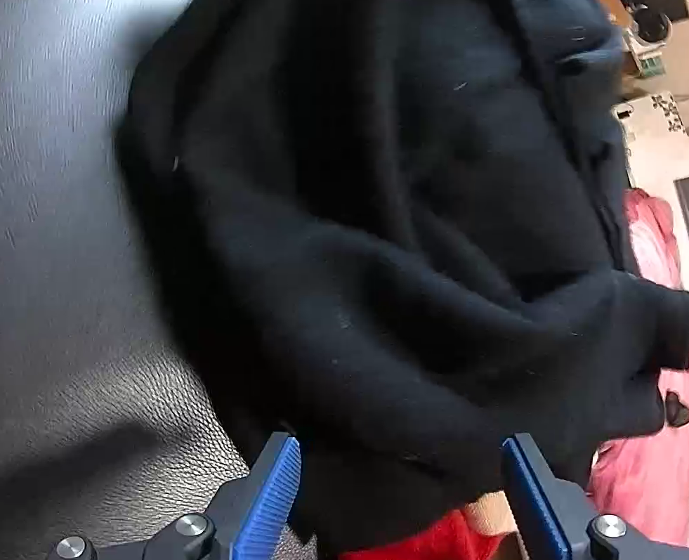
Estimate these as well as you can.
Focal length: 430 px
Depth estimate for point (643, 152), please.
Point (643, 152) appears at a camera distance of 1980 millimeters.

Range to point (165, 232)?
By my estimate, point (165, 232) is 144 millimeters from the camera.

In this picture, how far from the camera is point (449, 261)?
Point (449, 261) sits 151 millimeters from the camera.

